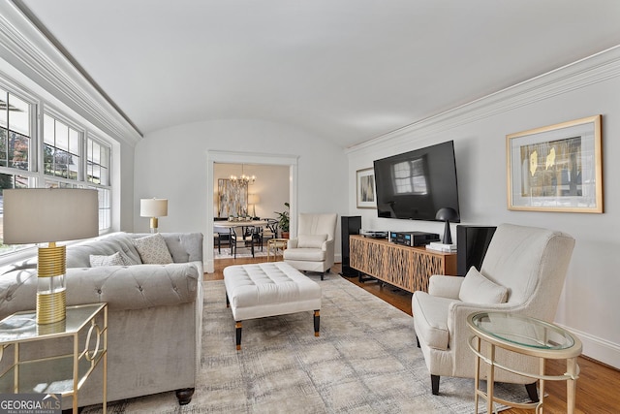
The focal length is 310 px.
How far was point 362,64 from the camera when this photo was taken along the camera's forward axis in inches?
113

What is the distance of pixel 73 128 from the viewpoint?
315 cm

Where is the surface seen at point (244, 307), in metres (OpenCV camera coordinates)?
(-0.54, 0.83, 2.54)

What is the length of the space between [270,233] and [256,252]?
575 mm

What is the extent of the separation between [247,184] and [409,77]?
7.04 meters

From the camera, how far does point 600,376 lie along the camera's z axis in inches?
84.4

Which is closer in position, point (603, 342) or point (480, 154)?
point (603, 342)

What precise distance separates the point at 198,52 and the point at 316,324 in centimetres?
260

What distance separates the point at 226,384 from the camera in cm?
201

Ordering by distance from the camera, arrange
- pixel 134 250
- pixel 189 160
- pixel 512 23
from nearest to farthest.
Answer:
1. pixel 512 23
2. pixel 134 250
3. pixel 189 160

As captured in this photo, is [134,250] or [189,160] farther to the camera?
[189,160]

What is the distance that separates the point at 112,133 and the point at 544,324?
456cm

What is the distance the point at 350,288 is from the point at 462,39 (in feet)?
10.4

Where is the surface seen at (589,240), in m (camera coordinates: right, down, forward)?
(2.20, 0.27, 2.43)

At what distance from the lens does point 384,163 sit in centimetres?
464

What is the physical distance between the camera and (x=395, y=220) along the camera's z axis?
15.9 feet

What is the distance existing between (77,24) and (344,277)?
429 centimetres

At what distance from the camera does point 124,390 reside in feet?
5.64

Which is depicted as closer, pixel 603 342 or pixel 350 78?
pixel 603 342

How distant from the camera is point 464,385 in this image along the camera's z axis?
201 centimetres

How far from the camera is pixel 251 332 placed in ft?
9.29

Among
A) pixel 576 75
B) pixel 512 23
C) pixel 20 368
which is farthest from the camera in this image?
pixel 576 75

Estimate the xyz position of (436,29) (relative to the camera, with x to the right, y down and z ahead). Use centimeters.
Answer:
(91, -128, 223)
